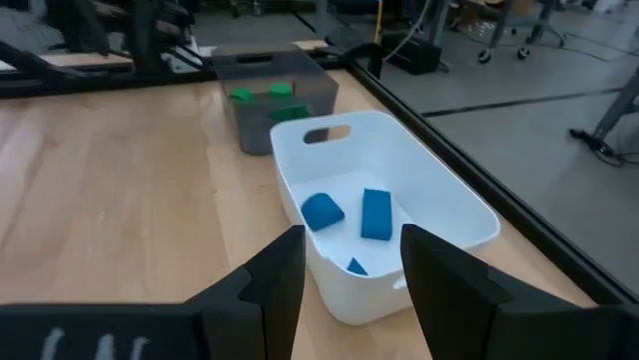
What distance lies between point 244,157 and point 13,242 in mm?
236

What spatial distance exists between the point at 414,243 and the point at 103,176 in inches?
15.44

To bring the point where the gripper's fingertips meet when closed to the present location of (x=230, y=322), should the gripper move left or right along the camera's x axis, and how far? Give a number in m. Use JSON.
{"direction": "left", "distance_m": 0.022}

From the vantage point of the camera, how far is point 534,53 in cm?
336.2

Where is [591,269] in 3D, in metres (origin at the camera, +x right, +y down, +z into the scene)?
(0.250, 0.081, 0.294)

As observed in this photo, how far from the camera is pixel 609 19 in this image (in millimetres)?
3750

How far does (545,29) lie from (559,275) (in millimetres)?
4267

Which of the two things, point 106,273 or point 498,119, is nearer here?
point 106,273

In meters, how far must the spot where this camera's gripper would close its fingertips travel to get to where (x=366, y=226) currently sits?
0.214

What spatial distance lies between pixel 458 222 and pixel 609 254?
1.606 metres

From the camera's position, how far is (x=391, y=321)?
26.3 cm

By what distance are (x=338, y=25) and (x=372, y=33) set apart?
0.375 meters

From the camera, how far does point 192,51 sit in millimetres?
580

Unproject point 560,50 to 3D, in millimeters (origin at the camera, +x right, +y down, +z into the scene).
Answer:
(2628, -1433, 3494)

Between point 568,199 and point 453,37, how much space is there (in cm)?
257.7

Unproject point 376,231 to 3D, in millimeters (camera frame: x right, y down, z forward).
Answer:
(55, 49, 316)

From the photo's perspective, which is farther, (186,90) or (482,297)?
(186,90)

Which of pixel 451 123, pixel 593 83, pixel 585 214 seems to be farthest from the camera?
pixel 593 83

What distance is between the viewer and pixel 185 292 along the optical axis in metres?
0.269

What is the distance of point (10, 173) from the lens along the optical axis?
0.360 metres

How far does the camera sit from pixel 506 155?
1.914 metres

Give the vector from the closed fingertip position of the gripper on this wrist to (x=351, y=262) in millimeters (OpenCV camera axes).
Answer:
(18, 56, 188)

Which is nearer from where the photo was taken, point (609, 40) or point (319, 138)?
point (319, 138)

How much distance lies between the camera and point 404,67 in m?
2.767

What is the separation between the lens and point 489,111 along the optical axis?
2.333 meters

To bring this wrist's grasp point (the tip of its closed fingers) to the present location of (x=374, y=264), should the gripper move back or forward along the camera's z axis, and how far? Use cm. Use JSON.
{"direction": "forward", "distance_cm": 19.1}

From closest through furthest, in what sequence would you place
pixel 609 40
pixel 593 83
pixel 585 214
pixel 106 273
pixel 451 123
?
1. pixel 106 273
2. pixel 585 214
3. pixel 451 123
4. pixel 593 83
5. pixel 609 40
